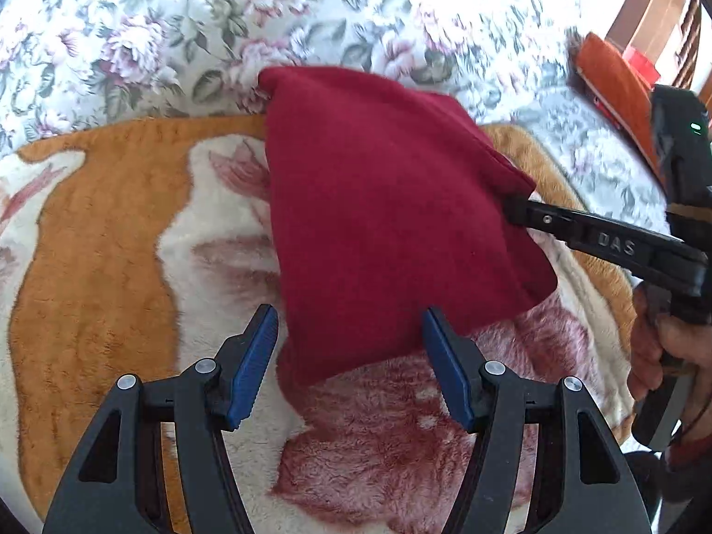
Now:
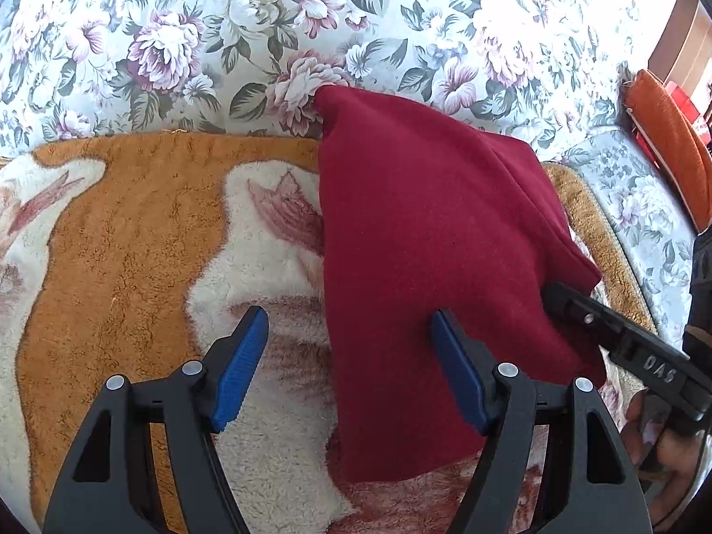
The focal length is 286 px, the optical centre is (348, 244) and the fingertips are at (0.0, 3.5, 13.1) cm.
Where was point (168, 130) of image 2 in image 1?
[138, 118]
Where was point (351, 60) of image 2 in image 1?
[295, 42]
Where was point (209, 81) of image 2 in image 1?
[173, 72]
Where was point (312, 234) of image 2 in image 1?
[263, 187]
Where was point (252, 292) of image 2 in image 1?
[212, 234]
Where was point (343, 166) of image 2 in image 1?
[287, 131]
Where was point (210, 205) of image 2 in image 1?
[177, 174]
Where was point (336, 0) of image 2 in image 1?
out of view
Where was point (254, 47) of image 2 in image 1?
[211, 38]
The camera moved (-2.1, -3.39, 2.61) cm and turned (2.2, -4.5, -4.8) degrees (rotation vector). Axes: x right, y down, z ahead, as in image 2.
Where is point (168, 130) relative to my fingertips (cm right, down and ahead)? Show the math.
Same point in image 1: (138, 118)
Lens distortion: too large to triangulate
Depth by eye ≈ 22.8 cm
Right of the camera ≈ -18.0 cm
Down from the camera ≈ -11.4 cm
Offset = (right, down, depth) - fingertips = (-18.0, -11.4, 22.8) - (0.0, 3.5, 13.1) = (-18.0, -14.9, 9.7) cm
Between the fingers? no
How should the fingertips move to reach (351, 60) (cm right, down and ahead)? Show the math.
Same point in image 1: (295, 42)
Lens distortion: too large to triangulate
Depth by eye ≈ 22.9 cm
Right of the camera ≈ 0.3 cm
Down from the camera ≈ -17.2 cm
Offset = (right, down, depth) - fingertips = (0.3, -17.2, 22.9) - (0.0, 3.5, 13.1) = (0.3, -20.7, 9.8) cm
Between the fingers? no
